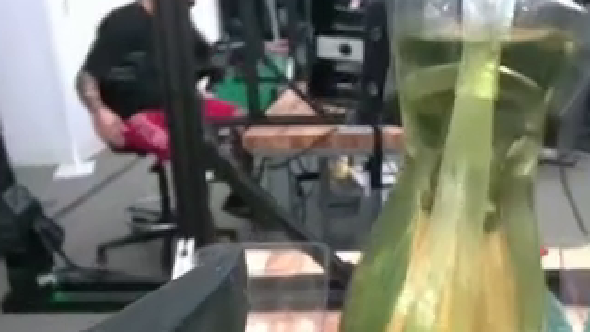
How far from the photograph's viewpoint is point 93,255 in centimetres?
315.7

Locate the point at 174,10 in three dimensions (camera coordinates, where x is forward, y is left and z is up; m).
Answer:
(0.741, 0.138, 0.183)

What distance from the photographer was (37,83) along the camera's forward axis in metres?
3.80

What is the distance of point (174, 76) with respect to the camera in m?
0.76

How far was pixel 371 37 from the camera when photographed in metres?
0.26

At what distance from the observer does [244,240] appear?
32.41 inches

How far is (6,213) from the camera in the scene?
838 millimetres

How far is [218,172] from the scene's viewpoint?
798 mm

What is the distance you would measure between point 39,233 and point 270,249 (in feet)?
1.03

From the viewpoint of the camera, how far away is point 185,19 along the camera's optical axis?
29.47 inches

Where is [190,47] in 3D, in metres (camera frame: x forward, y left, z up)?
(0.758, 0.122, 0.143)

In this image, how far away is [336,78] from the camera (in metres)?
0.27

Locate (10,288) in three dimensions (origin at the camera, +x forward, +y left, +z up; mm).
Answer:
(885, 384, -169)
